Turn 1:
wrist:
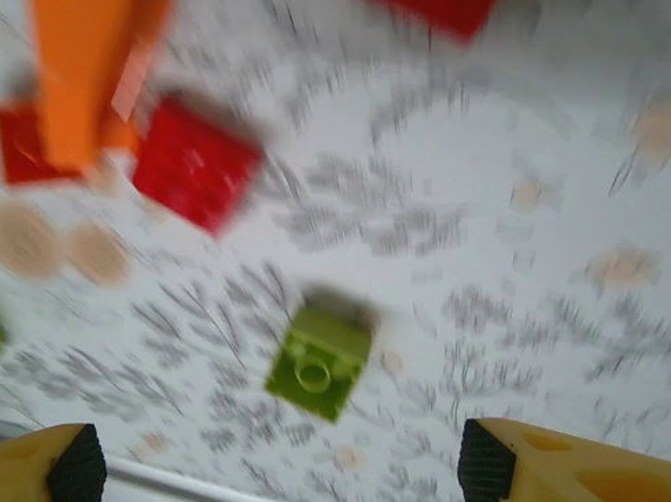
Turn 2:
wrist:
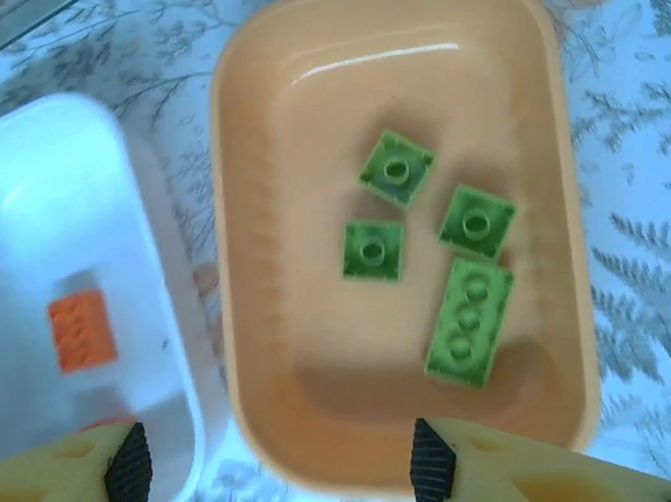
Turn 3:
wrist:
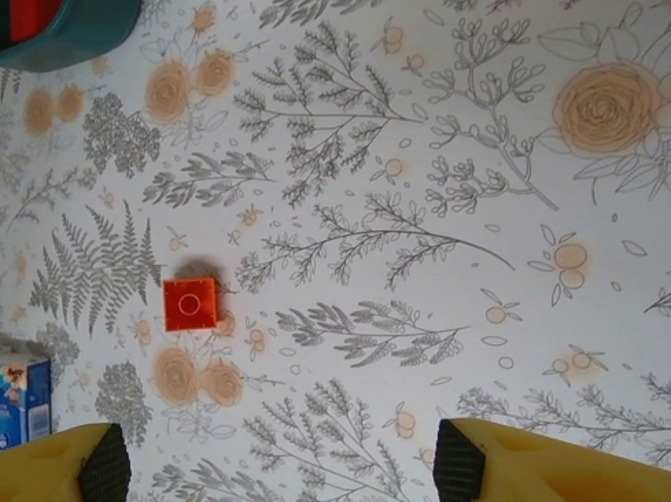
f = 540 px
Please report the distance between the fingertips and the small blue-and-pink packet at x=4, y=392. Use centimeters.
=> 41.0
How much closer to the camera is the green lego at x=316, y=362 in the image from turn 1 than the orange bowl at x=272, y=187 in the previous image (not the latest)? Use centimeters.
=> 12.5
